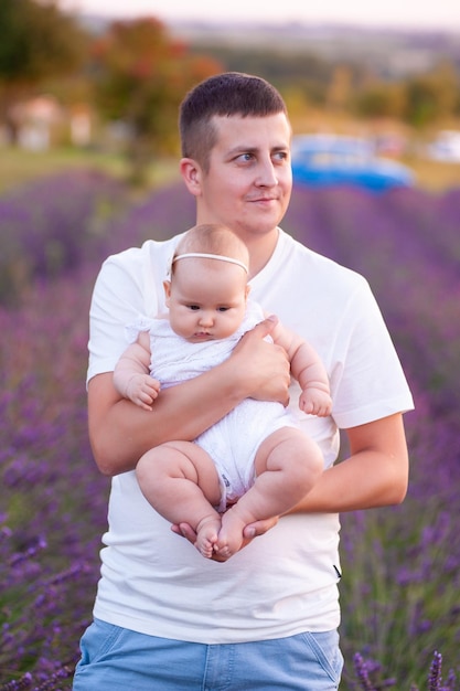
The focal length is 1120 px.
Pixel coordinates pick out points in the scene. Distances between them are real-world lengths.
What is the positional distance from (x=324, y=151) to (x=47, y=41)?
68.5ft

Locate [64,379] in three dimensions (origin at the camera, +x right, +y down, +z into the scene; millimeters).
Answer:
(-638, 130, 4328)

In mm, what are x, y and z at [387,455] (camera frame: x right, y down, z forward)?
(309, 215, 2197)

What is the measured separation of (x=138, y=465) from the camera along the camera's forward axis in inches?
80.1

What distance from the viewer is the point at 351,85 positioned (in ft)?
261

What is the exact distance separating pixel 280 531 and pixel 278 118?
809 mm

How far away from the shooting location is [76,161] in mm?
28828

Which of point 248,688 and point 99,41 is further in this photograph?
point 99,41

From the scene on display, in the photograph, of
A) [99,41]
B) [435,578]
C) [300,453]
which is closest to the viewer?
[300,453]

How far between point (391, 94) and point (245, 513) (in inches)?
3066

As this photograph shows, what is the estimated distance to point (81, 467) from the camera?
13.0 ft

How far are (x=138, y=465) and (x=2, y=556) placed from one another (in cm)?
112

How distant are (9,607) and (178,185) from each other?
11463 millimetres

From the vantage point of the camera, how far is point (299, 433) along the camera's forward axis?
1.99 meters

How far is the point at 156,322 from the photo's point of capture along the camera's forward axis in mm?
2176

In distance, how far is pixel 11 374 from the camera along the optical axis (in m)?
4.27

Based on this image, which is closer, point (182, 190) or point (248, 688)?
point (248, 688)

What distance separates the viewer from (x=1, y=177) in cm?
2000

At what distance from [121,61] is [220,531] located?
2607cm

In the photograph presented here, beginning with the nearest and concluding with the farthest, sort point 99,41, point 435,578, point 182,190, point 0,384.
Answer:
point 435,578
point 0,384
point 182,190
point 99,41

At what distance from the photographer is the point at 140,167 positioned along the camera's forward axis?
23.2 meters

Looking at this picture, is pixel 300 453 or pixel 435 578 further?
pixel 435 578

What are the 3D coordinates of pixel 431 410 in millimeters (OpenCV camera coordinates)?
(992, 317, 5512)
